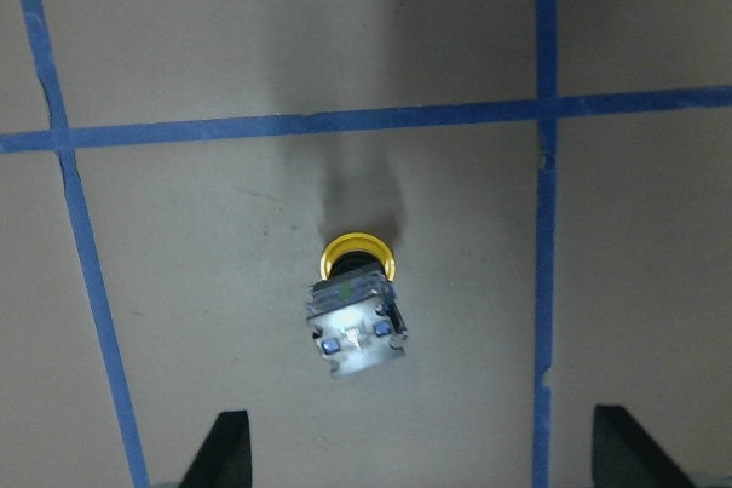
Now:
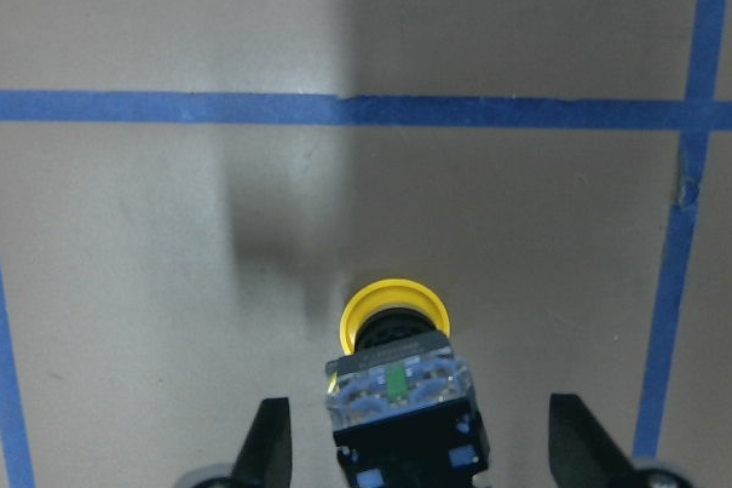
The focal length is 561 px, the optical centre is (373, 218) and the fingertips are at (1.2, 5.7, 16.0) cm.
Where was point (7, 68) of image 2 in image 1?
[90, 113]
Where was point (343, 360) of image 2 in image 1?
[318, 283]
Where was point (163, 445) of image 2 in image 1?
[210, 356]
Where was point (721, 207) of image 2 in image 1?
[572, 169]
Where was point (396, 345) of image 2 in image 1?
[349, 272]
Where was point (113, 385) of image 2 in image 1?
[174, 317]
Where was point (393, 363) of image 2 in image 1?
[345, 282]
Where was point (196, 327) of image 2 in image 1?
[226, 274]
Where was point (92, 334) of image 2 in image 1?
[158, 284]
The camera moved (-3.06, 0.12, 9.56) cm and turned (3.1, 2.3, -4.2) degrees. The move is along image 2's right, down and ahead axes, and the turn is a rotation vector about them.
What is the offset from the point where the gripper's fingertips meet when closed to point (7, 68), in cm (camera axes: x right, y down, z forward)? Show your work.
In image 1: (90, 113)
Lens distortion: small
Corrected for the turn = (90, 113) rotated by (-3.1, -2.3, 4.2) degrees = (72, 121)
Disparity in x = 72 − 7 = 65 px
Pixels from centre = 72 − 373 = -301 px
Depth = (focal length × move right − pixels from centre × move ahead) ÷ disparity = (561 × (-3.06) − (-301) × 9.56) ÷ 65 = (-1716.66 − (-2877.56)) ÷ 65 = 1160.9 ÷ 65 = 17.9 cm
Right of the camera = (x − centre x) × depth ÷ focal length = (7 − 373) × 17.9 ÷ 561 = -11.7 cm
Down from the camera = (y − centre y) × depth ÷ focal length = (68 − 218) × 17.9 ÷ 561 = -4.8 cm
From the fingertips = (right, down, depth) − fingertips = (-11.7, -4.8, 17.9) − (1.2, 5.7, 16.0) = (-12.9, -10.5, 1.9) cm
Between the fingers? no
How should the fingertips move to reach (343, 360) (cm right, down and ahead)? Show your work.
In image 1: (318, 283)
Lens distortion: small
Corrected for the turn = (318, 283) rotated by (-3.1, -2.3, 4.2) degrees = (289, 309)
Disparity in x = 289 − 343 = -54 px
Pixels from centre = 289 − 373 = -84 px
Depth = (focal length × move right − pixels from centre × move ahead) ÷ disparity = (561 × (-3.06) − (-84) × 9.56) ÷ (-54) = (-1716.66 − (-803.04)) ÷ (-54) = -913.62 ÷ (-54) = 16.9 cm
Right of the camera = (x − centre x) × depth ÷ focal length = (343 − 373) × 16.9 ÷ 561 = -0.9 cm
Down from the camera = (y − centre y) × depth ÷ focal length = (360 − 218) × 16.9 ÷ 561 = 4.3 cm
From the fingertips = (right, down, depth) − fingertips = (-0.9, 4.3, 16.9) − (1.2, 5.7, 16.0) = (-2.1, -1.4, 0.9) cm
Between the fingers? maybe
